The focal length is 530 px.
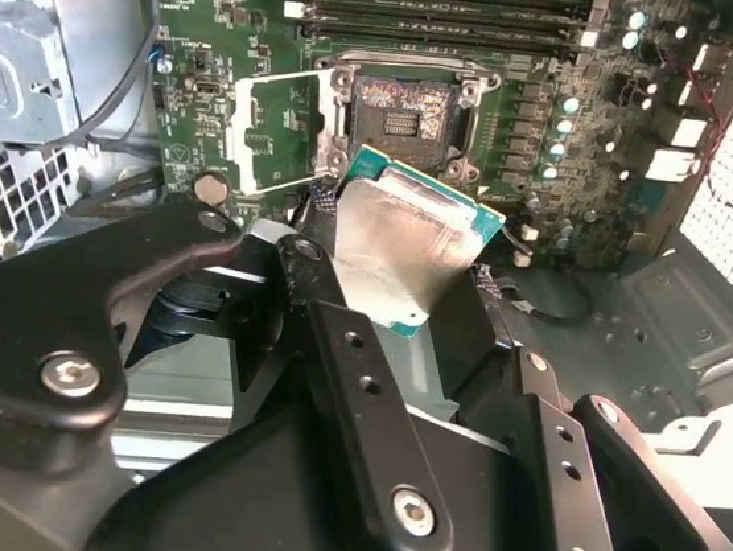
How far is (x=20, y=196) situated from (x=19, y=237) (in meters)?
0.022

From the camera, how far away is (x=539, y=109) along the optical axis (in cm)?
30.0

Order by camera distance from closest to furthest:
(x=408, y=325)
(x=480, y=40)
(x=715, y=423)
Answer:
(x=408, y=325)
(x=715, y=423)
(x=480, y=40)

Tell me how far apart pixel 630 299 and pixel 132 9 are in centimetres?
32.1

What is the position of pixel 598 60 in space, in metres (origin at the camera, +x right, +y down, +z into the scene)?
(0.126, -0.117, 0.285)

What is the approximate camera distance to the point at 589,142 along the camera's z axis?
0.311 m

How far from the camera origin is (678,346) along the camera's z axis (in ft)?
0.848

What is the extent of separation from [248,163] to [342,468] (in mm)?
233

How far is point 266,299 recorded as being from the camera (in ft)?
0.358

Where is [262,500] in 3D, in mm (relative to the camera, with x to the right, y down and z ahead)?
(-12, 26, 60)

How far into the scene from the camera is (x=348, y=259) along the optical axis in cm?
14.8

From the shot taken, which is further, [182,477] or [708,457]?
[708,457]

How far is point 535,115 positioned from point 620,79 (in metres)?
0.047

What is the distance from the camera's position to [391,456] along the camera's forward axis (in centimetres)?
6.7

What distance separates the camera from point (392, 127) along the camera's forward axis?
30.3cm

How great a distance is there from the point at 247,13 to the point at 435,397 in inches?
8.66

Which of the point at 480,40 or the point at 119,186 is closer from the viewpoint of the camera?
the point at 480,40

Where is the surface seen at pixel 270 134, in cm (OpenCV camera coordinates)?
(-5.7, -8.4, 31.1)

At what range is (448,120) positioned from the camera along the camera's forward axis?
0.301 metres

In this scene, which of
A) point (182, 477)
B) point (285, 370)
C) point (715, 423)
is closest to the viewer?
point (182, 477)

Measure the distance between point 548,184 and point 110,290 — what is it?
29.8cm

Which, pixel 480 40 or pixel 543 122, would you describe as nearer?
pixel 480 40

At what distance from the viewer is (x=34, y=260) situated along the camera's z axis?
0.239ft
